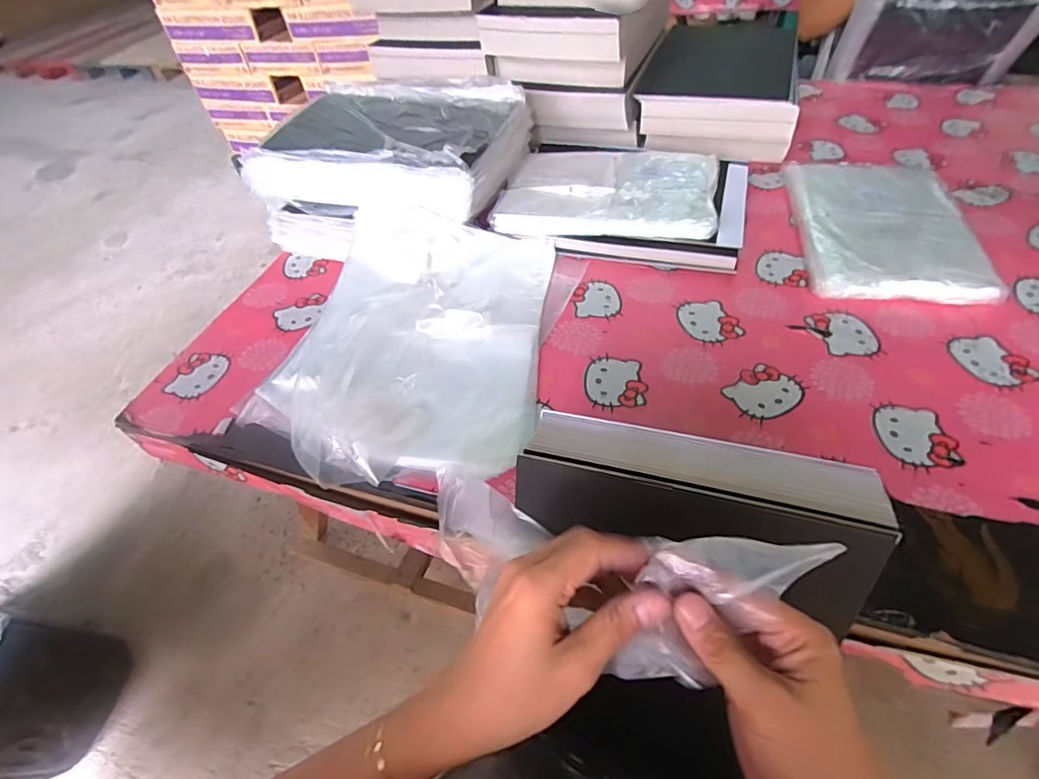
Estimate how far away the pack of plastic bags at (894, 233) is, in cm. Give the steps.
Opposite edges: (784, 168), (1004, 298)
True span ~ 37.7 cm
Span in the image = sqrt((1004 - 784)**2 + (298 - 168)**2) = 256 px
Focal length ~ 510 px
Distance from the camera = focal length * true span / span in the image = 510 * 37.7 / 256 = 75.1 cm
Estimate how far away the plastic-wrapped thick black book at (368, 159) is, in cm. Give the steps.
Opposite edges: (243, 153), (507, 179)
True span ~ 44.4 cm
Span in the image = sqrt((507 - 243)**2 + (179 - 153)**2) = 265 px
Distance from the camera = focal length * true span / span in the image = 510 * 44.4 / 265 = 85.4 cm
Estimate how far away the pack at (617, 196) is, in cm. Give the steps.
Opposite edges: (492, 208), (717, 214)
True span ~ 36.1 cm
Span in the image = sqrt((717 - 492)**2 + (214 - 208)**2) = 225 px
Distance from the camera = focal length * true span / span in the image = 510 * 36.1 / 225 = 81.8 cm
